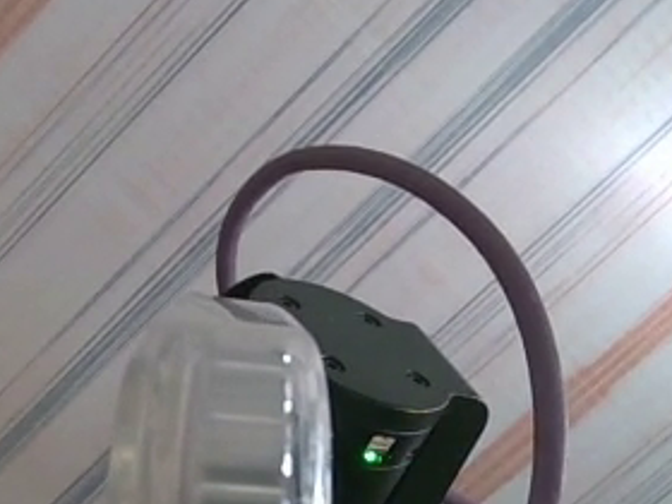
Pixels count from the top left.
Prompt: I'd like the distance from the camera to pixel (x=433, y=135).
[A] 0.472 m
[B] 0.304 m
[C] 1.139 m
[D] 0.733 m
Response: D

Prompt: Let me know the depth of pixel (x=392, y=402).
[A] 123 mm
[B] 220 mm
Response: B

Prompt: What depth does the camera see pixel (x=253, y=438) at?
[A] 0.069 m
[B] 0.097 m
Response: A

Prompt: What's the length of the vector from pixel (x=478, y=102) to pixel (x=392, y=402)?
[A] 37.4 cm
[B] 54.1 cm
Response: B

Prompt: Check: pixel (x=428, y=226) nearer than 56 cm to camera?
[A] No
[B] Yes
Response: A

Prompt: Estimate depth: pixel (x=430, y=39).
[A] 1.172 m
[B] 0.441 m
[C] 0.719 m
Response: C

